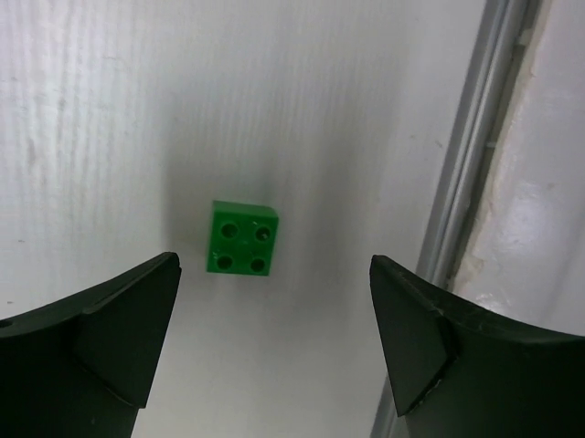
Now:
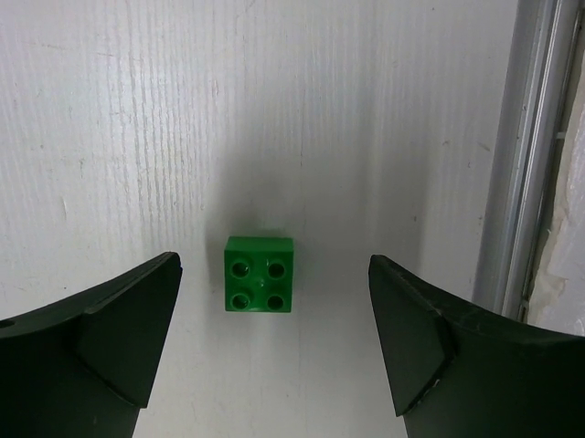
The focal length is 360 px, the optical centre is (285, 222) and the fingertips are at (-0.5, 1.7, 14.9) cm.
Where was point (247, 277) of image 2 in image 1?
[234, 239]
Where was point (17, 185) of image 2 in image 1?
out of view
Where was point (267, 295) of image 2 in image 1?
[251, 257]
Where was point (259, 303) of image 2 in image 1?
[242, 265]
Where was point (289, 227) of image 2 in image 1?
[271, 196]
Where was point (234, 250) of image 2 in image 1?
[224, 212]
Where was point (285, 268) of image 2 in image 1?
[271, 233]
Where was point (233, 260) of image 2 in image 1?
[222, 221]
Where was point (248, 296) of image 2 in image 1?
[233, 257]
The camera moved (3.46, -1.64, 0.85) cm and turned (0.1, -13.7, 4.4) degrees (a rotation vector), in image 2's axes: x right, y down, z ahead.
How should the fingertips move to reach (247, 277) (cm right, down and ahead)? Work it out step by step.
Same point in image 1: (234, 239)
Lens distortion: small
Corrected for the turn = (234, 239) rotated by (-0.1, 13.7, -4.4) degrees = (322, 240)
Disparity in x = 322 - 247 = 75 px
Pixels from centre = 322 - 285 = 37 px
Depth = (focal length × move right - pixels from centre × move ahead) / disparity = (360 × 3.46 - 37 × 0.85) / 75 = (1245.6 - 31.45) / 75 = 1214.15 / 75 = 16.2 cm
Right of the camera = (x - centre x) × depth / focal length = (247 - 285) × 16.2 / 360 = -1.7 cm
Down from the camera = (y - centre y) × depth / focal length = (277 - 222) × 16.2 / 360 = 2.5 cm
Offset = (right, down, depth) - fingertips = (-1.7, 2.5, 16.2) - (-0.5, 1.7, 14.9) = (-1.2, 0.8, 1.3) cm
Is that point where the fingertips would close? maybe
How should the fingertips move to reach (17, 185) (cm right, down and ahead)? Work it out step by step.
Same point in image 1: out of view, so can't triangulate
Depth ≈ 16.8 cm
Right of the camera ≈ -12.7 cm
Down from the camera ≈ -1.7 cm
Offset = (right, down, depth) - fingertips = (-12.7, -1.7, 16.8) - (-0.5, 1.7, 14.9) = (-12.2, -3.4, 1.9) cm
Is that point where the fingertips would close? no
